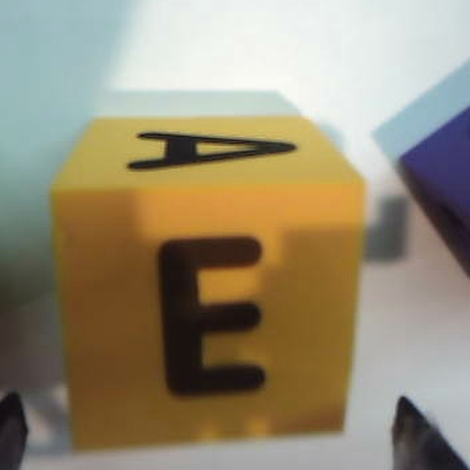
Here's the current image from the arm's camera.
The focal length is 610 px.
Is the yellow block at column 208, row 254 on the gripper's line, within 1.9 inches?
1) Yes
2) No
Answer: 1) Yes
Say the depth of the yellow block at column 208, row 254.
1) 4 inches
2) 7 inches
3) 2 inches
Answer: 1) 4 inches
